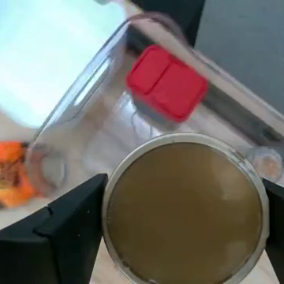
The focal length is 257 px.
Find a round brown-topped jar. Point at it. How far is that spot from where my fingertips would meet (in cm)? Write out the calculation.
Where the fingertips would meet: at (181, 187), depth: about 10.9 cm
Round brown-topped jar: at (184, 207), depth: about 8.6 cm
Ahead = object depth - fingertip depth = 8.6 - 10.9 = -2.3 cm
Right of the fingertips: about -0.1 cm
Down from the fingertips: about 0.3 cm
Straight-line distance = sqrt(ahead^2 + right^2 + down^2) = sqrt((-2.3)^2 + (-0.1)^2 + 0.3^2) = 2.3 cm
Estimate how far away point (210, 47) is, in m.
1.190
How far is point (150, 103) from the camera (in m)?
0.227
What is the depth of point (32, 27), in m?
0.307
